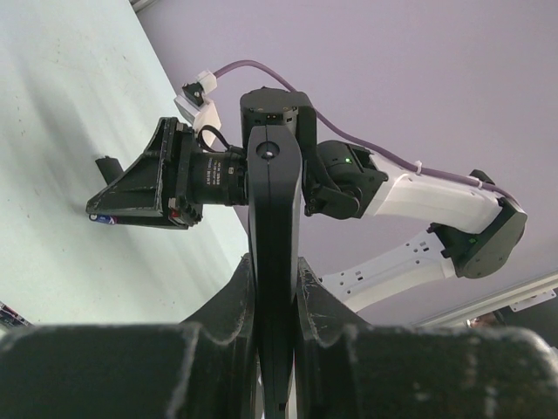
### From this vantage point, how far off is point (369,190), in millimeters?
Estimated at 368 millimeters.

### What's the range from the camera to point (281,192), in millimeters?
The depth is 76 millimeters.

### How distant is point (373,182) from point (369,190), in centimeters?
Roughly 1.0 centimeters.

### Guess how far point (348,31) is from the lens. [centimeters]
It's 76.9 centimeters away.

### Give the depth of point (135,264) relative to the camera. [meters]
Its depth is about 0.397 meters.

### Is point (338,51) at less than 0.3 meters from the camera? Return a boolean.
false

